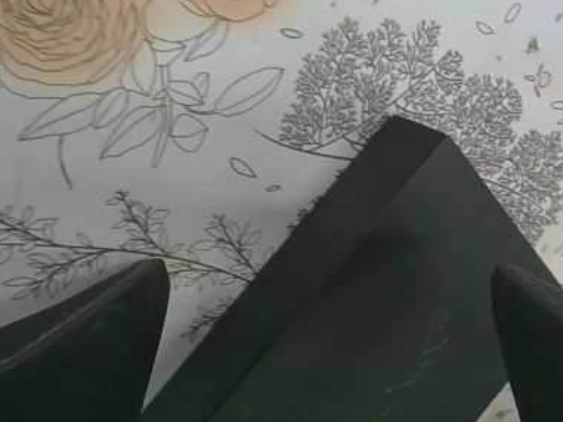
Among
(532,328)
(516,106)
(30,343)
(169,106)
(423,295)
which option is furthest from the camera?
(516,106)

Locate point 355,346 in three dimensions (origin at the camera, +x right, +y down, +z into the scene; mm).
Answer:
(21, 38, 161)

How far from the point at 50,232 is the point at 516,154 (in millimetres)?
152

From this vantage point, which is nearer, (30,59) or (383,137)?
(30,59)

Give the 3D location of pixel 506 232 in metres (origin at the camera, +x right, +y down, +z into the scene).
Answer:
(0.069, 0.007, 0.173)

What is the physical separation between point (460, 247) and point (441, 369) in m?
0.043

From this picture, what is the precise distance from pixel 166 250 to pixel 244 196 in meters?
0.025

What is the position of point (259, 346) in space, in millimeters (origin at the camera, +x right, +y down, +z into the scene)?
(-5, 35, 151)

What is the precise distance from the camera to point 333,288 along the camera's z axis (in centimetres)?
15.1

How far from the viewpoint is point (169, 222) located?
153 millimetres

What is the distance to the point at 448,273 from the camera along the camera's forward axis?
0.168 m

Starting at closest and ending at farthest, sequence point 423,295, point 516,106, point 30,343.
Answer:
point 30,343 → point 423,295 → point 516,106

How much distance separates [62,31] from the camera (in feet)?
0.417

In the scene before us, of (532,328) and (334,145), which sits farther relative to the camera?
(334,145)

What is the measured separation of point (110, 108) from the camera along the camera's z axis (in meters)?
0.137

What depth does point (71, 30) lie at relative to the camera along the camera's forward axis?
0.128 meters

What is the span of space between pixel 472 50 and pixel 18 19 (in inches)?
4.92

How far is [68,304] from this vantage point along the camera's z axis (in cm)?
11.4

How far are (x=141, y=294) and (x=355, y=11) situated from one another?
3.58 inches

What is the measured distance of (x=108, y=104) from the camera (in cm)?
13.6

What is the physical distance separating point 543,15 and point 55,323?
17.0cm

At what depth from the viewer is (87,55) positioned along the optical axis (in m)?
0.131
